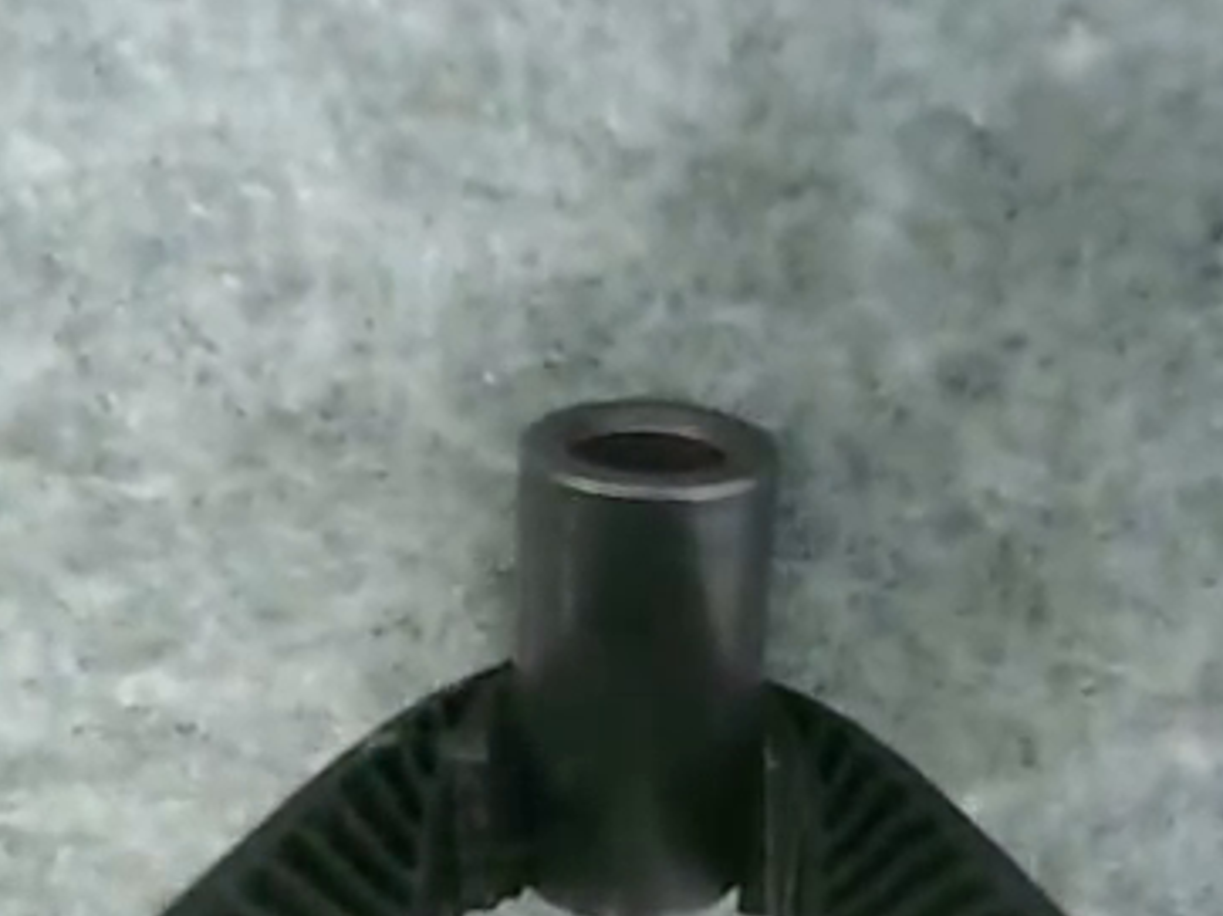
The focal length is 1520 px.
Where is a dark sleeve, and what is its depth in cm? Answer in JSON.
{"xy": [643, 596], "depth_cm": 10.7}
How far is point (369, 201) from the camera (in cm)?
11.8
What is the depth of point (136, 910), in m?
0.13
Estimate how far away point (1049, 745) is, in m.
0.13
